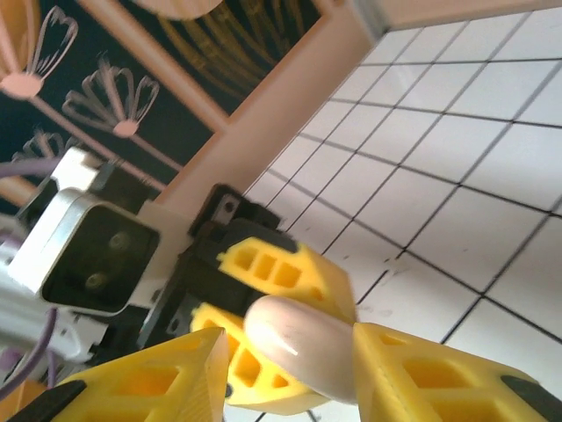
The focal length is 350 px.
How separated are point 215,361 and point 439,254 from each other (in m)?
0.343

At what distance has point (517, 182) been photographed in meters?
0.360

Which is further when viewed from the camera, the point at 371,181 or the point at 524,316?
the point at 371,181

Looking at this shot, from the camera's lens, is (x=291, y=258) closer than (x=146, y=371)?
No

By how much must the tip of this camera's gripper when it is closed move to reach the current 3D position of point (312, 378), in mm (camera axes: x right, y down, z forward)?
(7, 14, 9)

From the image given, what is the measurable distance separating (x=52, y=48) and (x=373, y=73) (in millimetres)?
580

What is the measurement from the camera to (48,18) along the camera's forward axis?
0.566m

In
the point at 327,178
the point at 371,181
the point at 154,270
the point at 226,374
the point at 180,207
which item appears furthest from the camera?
the point at 180,207

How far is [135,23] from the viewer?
0.620 meters

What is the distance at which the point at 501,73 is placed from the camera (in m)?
0.464

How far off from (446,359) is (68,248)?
12.4 centimetres

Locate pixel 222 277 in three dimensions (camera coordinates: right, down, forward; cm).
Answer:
(-2.9, 3.1, 17.2)

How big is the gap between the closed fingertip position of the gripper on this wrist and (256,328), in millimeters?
25

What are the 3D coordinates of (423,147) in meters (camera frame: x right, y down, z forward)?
(0.198, -0.093, 0.478)

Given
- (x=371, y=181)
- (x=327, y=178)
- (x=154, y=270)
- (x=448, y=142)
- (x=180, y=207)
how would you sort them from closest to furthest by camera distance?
(x=154, y=270) < (x=448, y=142) < (x=371, y=181) < (x=327, y=178) < (x=180, y=207)

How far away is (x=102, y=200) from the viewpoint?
0.131 m

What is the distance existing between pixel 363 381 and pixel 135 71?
705mm

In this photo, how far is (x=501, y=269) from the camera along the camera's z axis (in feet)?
1.050

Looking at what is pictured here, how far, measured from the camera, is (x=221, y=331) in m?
0.087

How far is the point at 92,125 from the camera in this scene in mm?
644

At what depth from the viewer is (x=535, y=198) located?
339 millimetres

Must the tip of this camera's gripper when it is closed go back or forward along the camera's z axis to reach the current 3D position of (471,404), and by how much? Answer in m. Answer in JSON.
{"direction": "back", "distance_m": 0.037}

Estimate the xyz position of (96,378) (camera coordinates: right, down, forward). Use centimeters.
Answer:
(-3.5, 3.1, 6.4)

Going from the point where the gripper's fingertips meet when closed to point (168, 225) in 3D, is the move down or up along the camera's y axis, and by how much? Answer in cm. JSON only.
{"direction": "up", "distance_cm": 2.9}

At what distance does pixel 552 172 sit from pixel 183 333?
37.8 centimetres

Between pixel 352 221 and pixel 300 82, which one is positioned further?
pixel 300 82

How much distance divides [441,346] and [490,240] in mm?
322
